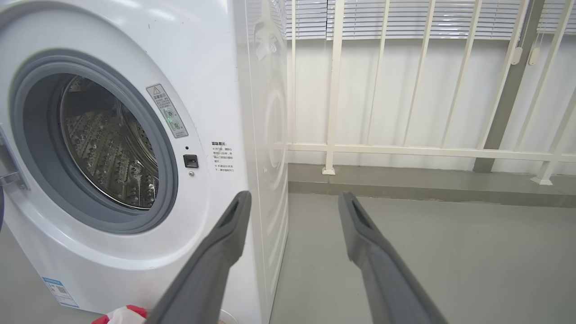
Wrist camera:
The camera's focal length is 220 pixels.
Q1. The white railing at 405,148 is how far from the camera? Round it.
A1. Depth: 114 cm.

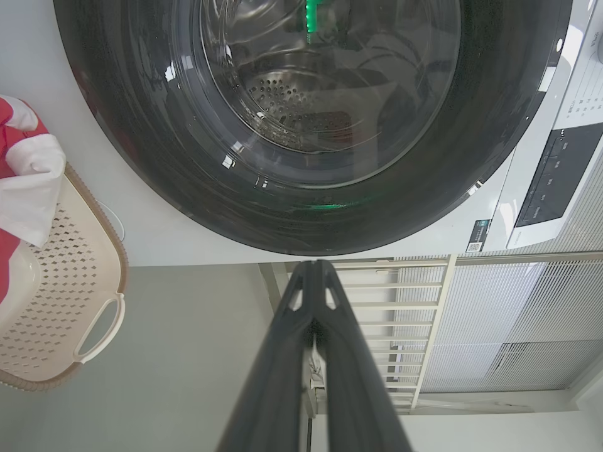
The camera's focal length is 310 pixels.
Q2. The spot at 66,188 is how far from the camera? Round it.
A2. Depth: 41 cm.

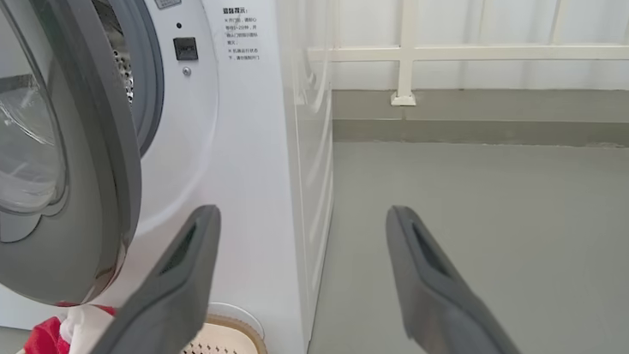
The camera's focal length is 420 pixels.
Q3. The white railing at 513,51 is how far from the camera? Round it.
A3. Depth: 117 cm.

